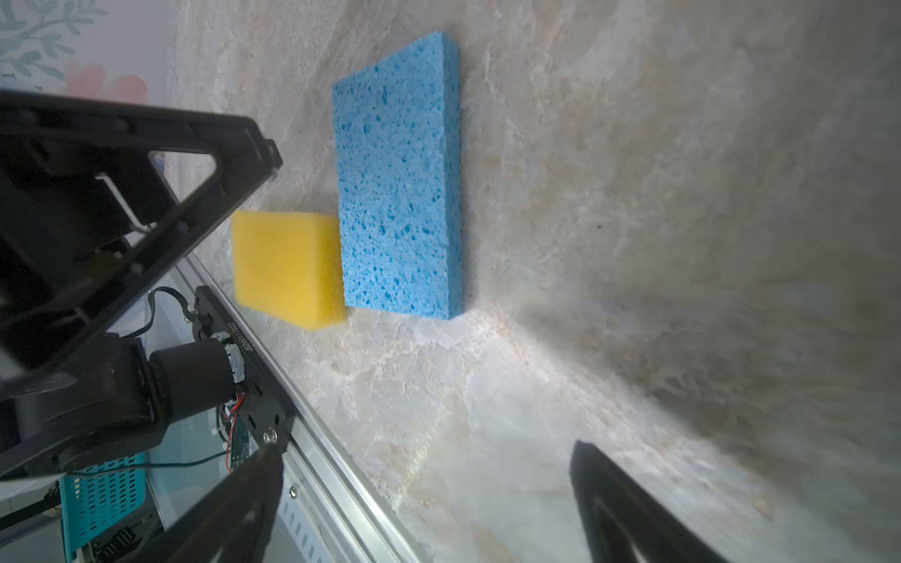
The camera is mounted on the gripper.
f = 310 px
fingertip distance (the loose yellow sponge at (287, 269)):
16 cm.
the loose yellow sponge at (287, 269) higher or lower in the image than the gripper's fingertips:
Higher.
